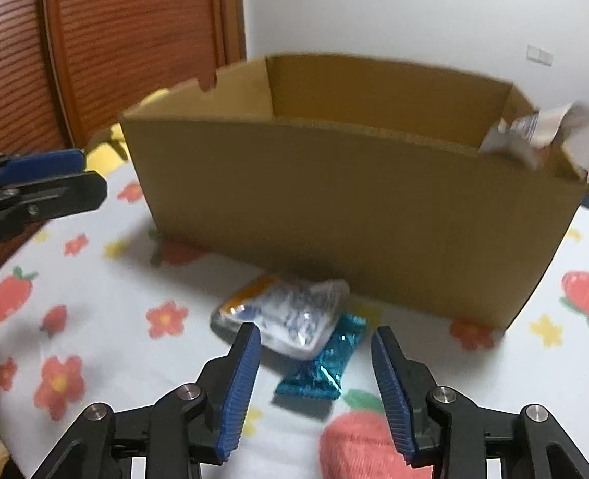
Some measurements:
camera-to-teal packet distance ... 0.16 m
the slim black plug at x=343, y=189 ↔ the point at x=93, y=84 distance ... can't see any slim black plug
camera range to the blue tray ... no blue tray in view
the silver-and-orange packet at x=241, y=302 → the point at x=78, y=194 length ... 0.13 m
